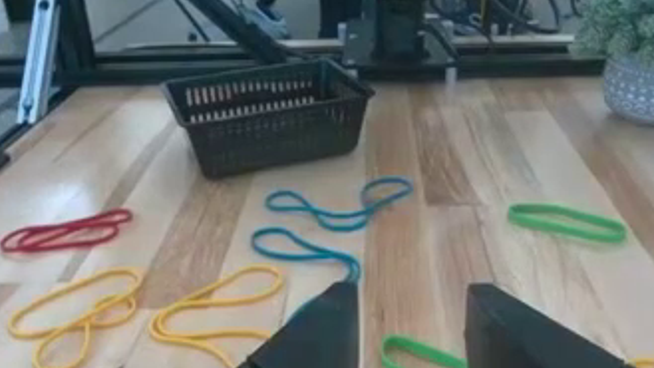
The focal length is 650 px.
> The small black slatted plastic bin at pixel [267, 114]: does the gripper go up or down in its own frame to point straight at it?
down
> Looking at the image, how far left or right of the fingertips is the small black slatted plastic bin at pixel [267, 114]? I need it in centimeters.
left 7.7
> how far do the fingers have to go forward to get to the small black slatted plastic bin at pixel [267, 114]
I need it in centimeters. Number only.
38.5
